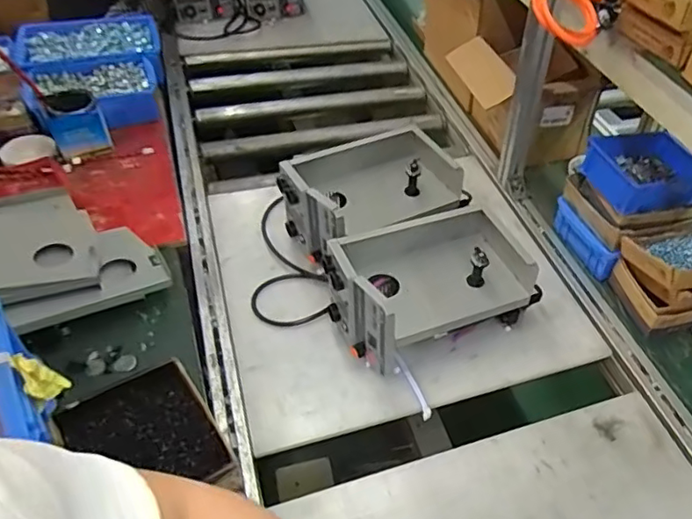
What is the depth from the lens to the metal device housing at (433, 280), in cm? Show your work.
Opposite edges: (337, 312), (535, 263)
Actual span across the view ~ 32.4 cm
Span in the image = sqrt((535 - 337)**2 + (312 - 263)**2) = 204 px
Focal length ~ 570 px
Depth = focal length * actual span / span in the image = 570 * 32.4 / 204 = 90.5 cm
